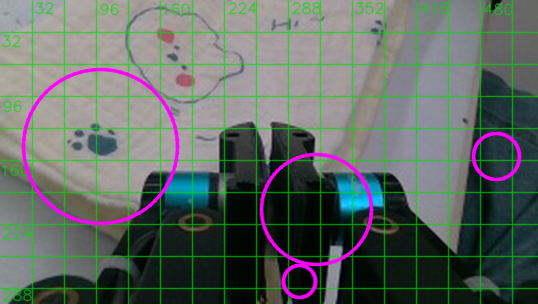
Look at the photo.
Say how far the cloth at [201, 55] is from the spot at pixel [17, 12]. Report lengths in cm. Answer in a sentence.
The spot at pixel [17, 12] lies at a distance from the cloth at [201, 55] of about 9.3 cm.
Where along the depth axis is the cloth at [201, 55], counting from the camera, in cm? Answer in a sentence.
The distance from the camera to the cloth at [201, 55] is 18.7 cm.
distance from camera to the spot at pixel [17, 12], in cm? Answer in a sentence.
The spot at pixel [17, 12] lies at roughly 18.2 cm from the camera.
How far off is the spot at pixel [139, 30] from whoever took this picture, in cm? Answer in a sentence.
Looking through the camera, the spot at pixel [139, 30] is about 18.2 cm away.
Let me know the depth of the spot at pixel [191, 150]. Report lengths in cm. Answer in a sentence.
Seen from the camera, the spot at pixel [191, 150] lies at a depth of 15.4 cm.
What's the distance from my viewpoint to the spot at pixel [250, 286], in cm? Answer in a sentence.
From where the picture was taken, the spot at pixel [250, 286] is about 8.1 cm away.
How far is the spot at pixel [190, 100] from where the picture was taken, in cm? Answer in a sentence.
The spot at pixel [190, 100] sits 17.0 cm from the camera.
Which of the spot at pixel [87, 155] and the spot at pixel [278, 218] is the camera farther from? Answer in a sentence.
Given the spot at pixel [87, 155] and the spot at pixel [278, 218], the farther one from the lens is the spot at pixel [87, 155].
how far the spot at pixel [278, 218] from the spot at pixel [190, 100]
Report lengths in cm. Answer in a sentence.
From the spot at pixel [278, 218] to the spot at pixel [190, 100] it is 9.3 cm.
